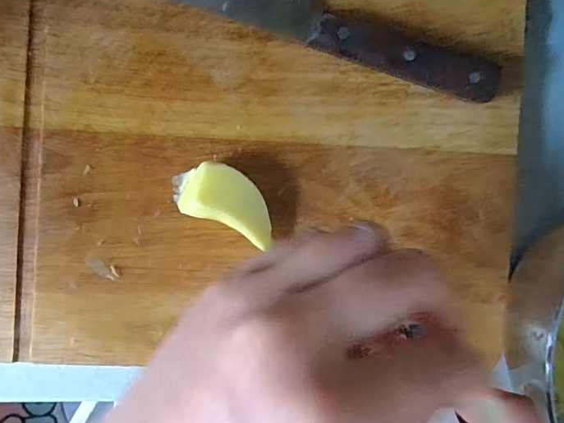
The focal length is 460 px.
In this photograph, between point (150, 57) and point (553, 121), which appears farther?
point (553, 121)

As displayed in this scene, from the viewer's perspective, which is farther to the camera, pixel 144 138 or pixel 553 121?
pixel 553 121

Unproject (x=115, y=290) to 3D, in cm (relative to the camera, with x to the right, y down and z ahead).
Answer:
(-10.6, 5.0, 29.3)

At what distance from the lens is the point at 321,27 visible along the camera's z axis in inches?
10.67

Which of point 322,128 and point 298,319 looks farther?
point 322,128

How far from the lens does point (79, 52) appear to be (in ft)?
0.917

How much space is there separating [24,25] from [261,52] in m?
0.148

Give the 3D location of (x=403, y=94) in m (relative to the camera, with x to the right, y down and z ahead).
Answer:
(0.080, -0.077, 0.300)

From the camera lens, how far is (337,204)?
302 millimetres

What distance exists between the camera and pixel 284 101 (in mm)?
292

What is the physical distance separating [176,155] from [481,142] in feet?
0.661

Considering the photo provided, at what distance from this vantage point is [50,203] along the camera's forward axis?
0.940ft

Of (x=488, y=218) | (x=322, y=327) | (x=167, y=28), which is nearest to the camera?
(x=322, y=327)

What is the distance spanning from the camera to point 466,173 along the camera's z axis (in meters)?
0.309

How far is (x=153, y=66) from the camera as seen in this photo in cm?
28.3

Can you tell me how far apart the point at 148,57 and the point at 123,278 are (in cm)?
14.0

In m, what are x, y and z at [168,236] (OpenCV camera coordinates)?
(-0.072, 0.015, 0.293)

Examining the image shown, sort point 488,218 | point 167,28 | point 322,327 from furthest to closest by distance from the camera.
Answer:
point 488,218, point 167,28, point 322,327

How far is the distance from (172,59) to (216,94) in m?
0.035

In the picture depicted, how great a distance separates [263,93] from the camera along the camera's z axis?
290 millimetres

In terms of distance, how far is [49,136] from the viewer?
284 mm

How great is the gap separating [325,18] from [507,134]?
0.477ft

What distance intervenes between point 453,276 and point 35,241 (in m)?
0.273
